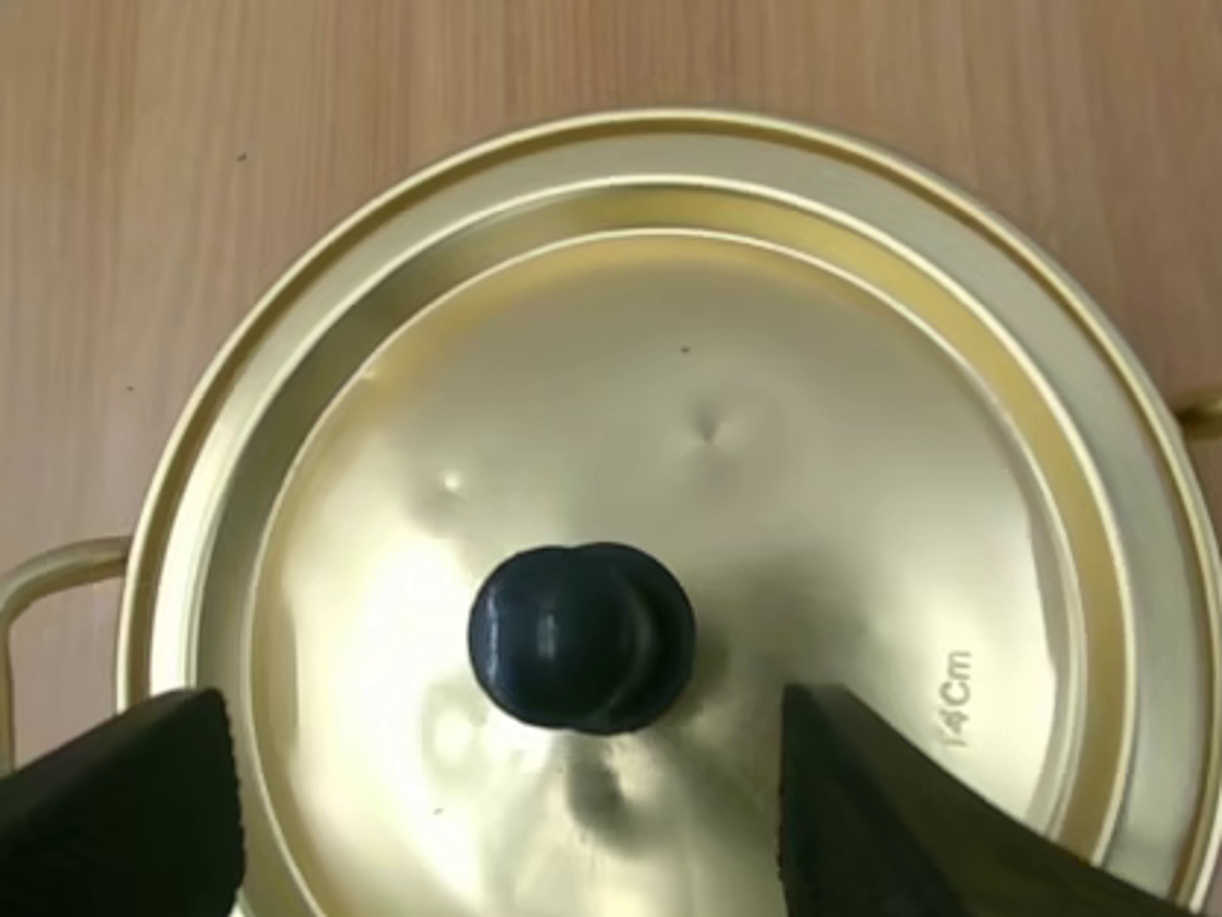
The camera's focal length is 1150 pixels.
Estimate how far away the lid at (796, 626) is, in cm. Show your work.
Physical size ≈ 16.2 cm
Opposite edges: (123, 641), (1219, 618)
Size in pixels = sqrt((1219 - 123)^2 + (641 - 618)^2) = 1096 px
Depth = focal length * physical size / size in pixels = 1150 * 16.2 / 1096 = 17.0 cm
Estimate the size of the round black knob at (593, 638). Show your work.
Physical size ≈ 2.9 cm
Opposite edges: (470, 638), (693, 638)
Size in pixels = 693 - 470 = 223 px
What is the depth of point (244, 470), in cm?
18.3
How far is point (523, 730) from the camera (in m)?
0.16
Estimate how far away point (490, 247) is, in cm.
17.9
